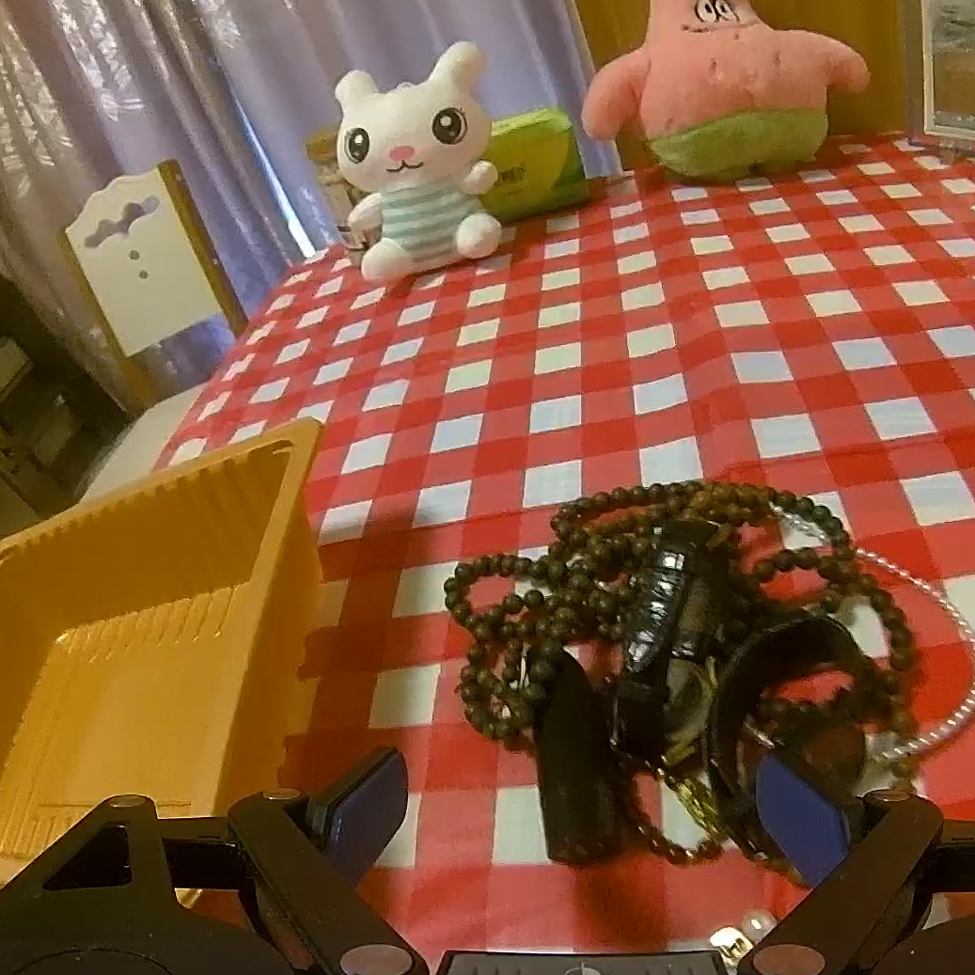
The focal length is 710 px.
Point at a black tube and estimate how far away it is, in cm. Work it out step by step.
Pixel: (579, 778)
Edges: (535, 764), (616, 754)
Size in pixels = sqrt((616 - 535)**2 + (764 - 754)**2) = 82 px
Actual size ~ 2.6 cm
Depth = focal length * actual size / size in pixels = 710 * 2.6 / 82 = 22.5 cm
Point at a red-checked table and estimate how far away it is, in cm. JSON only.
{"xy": [866, 337], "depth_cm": 33.5}
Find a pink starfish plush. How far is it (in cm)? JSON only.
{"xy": [720, 64], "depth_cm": 41.6}
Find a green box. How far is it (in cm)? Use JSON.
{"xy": [537, 163], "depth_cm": 51.3}
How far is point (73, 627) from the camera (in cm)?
34.8
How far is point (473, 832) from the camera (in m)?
0.221
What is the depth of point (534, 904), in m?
0.200
